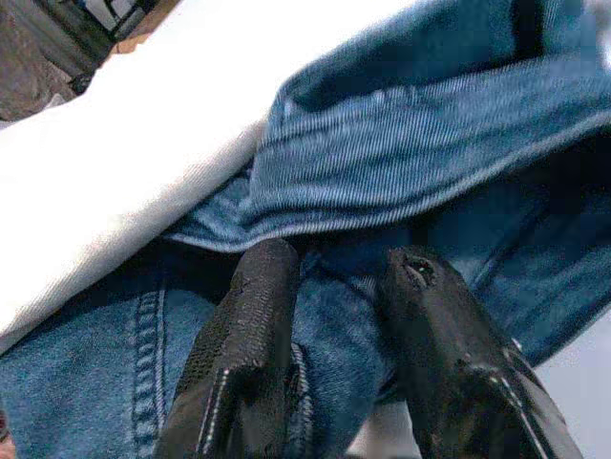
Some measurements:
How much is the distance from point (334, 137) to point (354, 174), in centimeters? I'd say 1.0 centimeters.
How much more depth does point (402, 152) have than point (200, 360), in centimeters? Roughly 2.9 centimeters farther from the camera.
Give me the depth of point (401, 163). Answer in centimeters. That's 9.0 centimeters.
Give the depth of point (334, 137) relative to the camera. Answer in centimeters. Around 9.3 centimeters.
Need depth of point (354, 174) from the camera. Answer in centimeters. Around 9.2 centimeters.
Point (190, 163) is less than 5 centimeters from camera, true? Nope
